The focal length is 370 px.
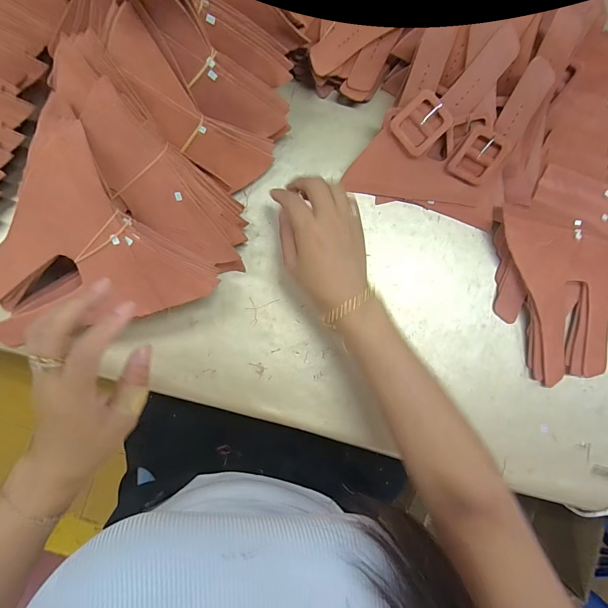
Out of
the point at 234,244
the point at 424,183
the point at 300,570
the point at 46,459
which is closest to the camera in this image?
the point at 300,570

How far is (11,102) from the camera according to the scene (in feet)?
1.194

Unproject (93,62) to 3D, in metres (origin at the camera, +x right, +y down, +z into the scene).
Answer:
(-0.160, -0.184, 0.281)

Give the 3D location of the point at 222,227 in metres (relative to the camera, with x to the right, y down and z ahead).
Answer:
(-0.080, -0.075, 0.361)

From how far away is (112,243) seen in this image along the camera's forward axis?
1.012 feet

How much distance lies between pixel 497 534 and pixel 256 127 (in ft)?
1.376

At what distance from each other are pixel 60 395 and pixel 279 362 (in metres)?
0.211

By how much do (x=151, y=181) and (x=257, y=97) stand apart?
0.452ft

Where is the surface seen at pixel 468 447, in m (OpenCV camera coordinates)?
(0.141, 0.124, 0.318)

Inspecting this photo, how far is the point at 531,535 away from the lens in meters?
0.282

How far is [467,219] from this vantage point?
434 mm

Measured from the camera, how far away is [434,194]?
42.4 cm

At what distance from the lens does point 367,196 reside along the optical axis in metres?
0.427

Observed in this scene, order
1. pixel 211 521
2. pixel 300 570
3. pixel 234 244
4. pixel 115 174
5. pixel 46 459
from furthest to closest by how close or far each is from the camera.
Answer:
pixel 234 244 → pixel 115 174 → pixel 46 459 → pixel 211 521 → pixel 300 570

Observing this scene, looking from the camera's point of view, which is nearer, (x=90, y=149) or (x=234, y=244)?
(x=90, y=149)

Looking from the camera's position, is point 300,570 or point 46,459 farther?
point 46,459

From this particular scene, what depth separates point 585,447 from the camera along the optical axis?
1.405ft

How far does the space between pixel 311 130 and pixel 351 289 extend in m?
0.213

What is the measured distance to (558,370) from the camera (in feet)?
1.394

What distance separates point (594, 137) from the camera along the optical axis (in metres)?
0.413

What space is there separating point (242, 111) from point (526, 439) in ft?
1.559

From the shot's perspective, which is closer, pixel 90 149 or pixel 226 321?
pixel 90 149

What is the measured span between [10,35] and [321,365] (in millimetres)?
448
